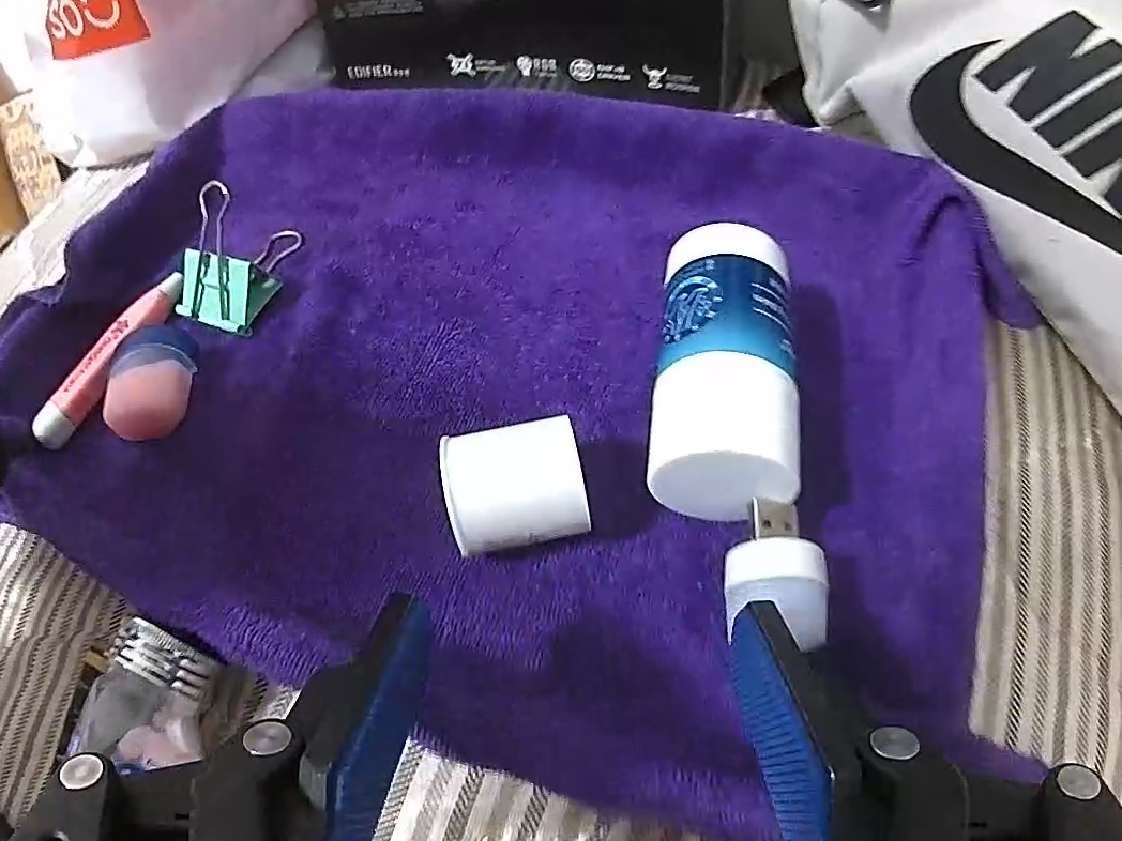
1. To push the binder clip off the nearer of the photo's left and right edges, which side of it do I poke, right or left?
Right.
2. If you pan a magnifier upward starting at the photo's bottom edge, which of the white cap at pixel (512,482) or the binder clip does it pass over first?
The white cap.
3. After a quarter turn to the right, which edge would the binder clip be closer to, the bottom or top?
Top.
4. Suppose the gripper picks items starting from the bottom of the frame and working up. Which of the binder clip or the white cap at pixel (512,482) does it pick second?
The binder clip.
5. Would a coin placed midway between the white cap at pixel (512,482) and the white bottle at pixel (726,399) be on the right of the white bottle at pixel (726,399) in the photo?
No.
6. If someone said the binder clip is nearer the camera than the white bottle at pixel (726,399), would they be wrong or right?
Wrong.
